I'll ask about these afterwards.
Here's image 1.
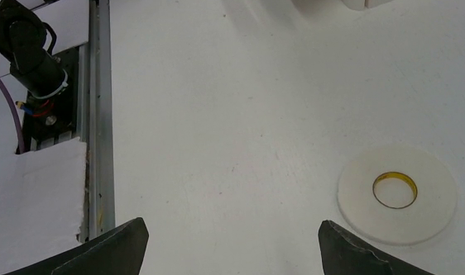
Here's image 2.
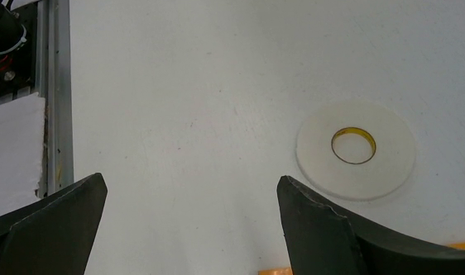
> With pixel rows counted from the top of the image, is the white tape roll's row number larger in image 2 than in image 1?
no
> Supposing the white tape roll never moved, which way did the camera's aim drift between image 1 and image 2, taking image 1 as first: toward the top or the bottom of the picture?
the bottom
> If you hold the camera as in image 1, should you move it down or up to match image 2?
down
